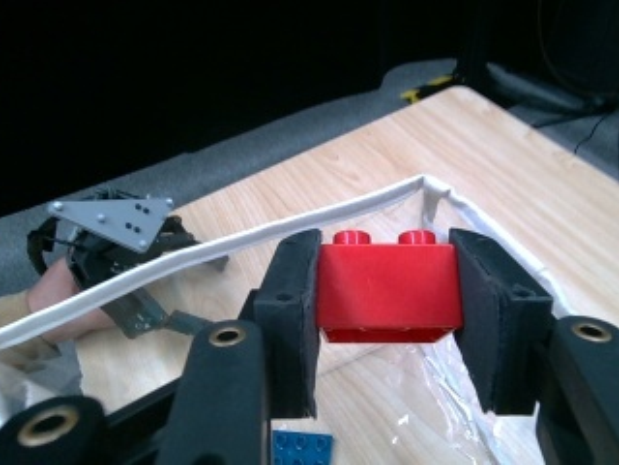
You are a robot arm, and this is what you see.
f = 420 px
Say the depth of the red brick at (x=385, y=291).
0.094 m
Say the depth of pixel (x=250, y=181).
0.552 m
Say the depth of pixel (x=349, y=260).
0.098 m
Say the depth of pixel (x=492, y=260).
0.084 m
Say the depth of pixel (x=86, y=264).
0.365 m
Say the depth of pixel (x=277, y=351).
0.075 m
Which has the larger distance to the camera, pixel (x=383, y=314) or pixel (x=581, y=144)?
pixel (x=581, y=144)
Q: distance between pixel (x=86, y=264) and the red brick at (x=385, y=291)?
0.337 m
